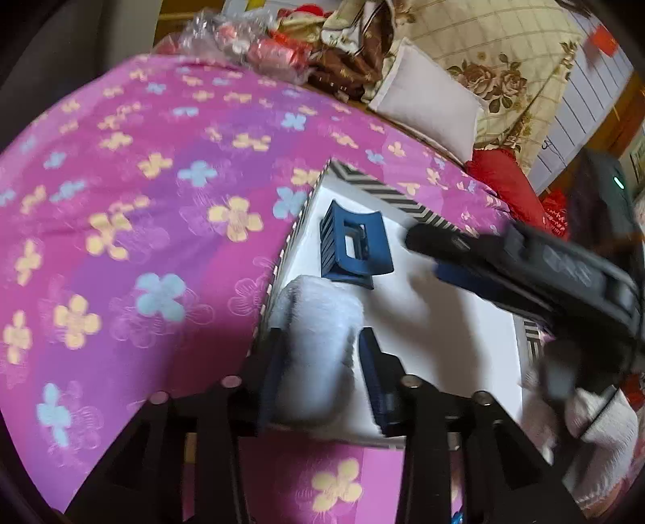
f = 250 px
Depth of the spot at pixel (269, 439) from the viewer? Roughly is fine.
5in.
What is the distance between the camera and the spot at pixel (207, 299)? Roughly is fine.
6in.
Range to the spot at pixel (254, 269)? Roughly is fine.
7in.
